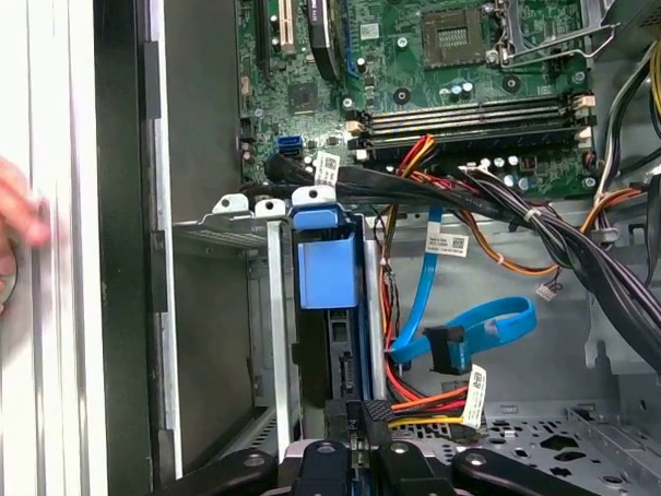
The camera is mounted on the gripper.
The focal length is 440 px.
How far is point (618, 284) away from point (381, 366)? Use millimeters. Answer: 115 mm
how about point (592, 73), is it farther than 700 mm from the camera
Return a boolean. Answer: False
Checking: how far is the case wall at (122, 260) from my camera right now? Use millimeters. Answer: 162 mm
